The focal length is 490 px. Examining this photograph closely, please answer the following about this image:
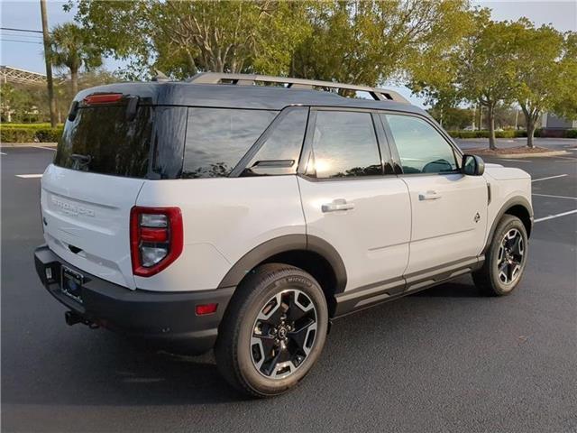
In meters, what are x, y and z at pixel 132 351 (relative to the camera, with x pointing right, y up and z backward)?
(-1.12, -0.97, -3.54)

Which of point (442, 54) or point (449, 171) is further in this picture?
point (442, 54)

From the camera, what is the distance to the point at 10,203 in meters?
9.79

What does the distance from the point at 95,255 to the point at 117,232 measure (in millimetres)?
315

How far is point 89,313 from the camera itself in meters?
2.78

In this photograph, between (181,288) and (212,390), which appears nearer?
(181,288)

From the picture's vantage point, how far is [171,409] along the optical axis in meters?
2.85

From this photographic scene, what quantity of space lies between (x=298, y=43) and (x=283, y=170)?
17.3 m

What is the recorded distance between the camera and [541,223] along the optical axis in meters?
8.56

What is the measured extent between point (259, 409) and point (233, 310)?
2.06ft

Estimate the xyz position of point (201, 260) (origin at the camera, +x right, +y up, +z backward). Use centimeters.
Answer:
(-46, -23, -258)

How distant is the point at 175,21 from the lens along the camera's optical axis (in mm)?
16281

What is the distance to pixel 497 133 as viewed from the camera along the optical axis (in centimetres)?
5459

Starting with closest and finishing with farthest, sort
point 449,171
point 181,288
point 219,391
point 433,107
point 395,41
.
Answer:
1. point 181,288
2. point 219,391
3. point 449,171
4. point 395,41
5. point 433,107

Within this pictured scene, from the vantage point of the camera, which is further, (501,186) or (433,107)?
(433,107)

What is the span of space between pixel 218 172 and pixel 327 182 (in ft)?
2.56

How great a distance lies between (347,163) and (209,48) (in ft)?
50.7

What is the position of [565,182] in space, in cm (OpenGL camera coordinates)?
(810, 99, -1436)

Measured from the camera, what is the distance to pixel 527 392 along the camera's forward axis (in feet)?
10.1

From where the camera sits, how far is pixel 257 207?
2.76 metres

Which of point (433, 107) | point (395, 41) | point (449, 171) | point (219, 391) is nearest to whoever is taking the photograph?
point (219, 391)

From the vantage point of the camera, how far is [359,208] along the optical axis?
326 cm

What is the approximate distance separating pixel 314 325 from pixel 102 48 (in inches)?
705
